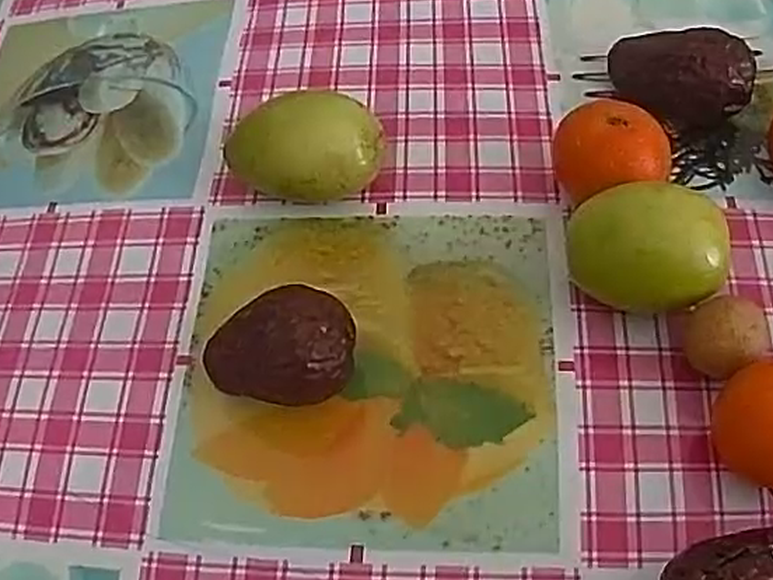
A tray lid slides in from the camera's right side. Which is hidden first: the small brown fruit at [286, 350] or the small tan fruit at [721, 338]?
the small tan fruit
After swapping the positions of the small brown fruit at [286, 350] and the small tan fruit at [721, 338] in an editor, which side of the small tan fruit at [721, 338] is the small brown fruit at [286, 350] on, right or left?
right
